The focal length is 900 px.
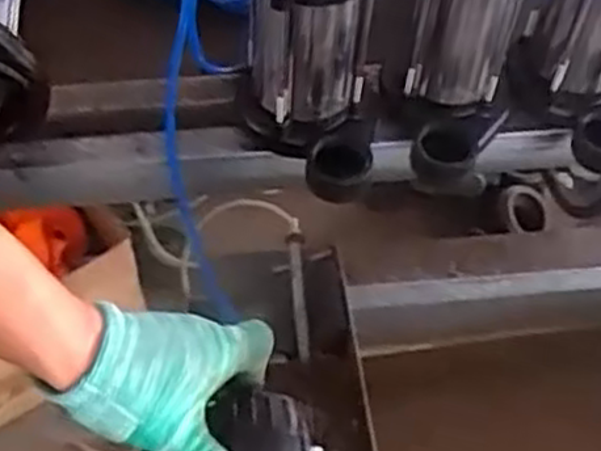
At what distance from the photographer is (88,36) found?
3.826 feet

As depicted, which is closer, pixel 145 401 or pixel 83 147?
pixel 145 401

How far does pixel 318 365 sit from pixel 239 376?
0.467 feet

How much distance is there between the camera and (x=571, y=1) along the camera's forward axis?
750 mm

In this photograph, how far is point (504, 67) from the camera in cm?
88.0

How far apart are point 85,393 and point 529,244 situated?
42.0 centimetres

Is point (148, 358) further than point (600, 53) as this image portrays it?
No

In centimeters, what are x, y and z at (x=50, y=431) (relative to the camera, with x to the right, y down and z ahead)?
(-38.0, 31.2, 140.7)

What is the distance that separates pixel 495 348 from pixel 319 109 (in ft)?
0.993

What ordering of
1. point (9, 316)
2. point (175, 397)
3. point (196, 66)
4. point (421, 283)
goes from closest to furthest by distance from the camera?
point (9, 316) → point (175, 397) → point (421, 283) → point (196, 66)

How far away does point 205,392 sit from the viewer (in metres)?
0.535

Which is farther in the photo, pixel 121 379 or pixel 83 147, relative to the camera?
pixel 83 147

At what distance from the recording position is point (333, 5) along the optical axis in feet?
2.184

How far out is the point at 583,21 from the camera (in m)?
0.754

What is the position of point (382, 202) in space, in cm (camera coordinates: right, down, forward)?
(16.7, -4.8, 183.1)

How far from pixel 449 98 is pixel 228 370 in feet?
1.224

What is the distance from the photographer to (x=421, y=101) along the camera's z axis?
80.6 cm

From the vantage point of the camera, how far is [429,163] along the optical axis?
0.768m

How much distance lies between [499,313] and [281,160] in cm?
23.4

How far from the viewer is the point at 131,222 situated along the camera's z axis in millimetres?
1321

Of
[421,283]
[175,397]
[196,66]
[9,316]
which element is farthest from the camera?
[196,66]

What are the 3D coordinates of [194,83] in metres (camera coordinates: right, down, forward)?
(-0.101, -0.137, 0.855)

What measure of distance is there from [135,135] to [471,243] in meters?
0.311
